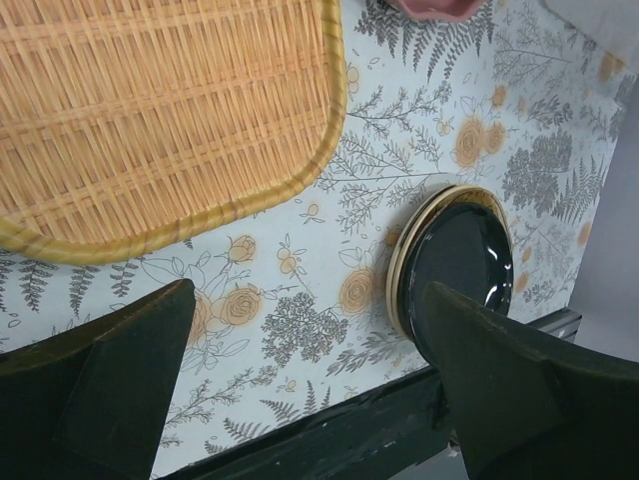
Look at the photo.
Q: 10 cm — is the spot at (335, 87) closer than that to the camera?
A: Nope.
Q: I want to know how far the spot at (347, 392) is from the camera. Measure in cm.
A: 35.3
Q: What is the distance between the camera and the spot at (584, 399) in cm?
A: 6.3
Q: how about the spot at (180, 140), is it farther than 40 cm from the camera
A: Nope.
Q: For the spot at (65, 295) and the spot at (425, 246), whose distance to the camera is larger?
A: spot at (425, 246)
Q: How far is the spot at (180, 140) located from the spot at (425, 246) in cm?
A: 20.7
